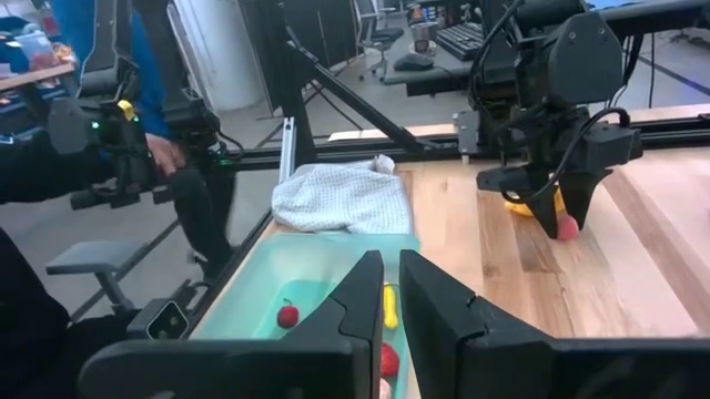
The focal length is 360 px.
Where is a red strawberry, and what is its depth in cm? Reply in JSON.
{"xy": [393, 365], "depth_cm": 32.7}
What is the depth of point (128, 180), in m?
0.47
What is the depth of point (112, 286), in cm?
81.8
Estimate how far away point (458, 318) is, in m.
0.07
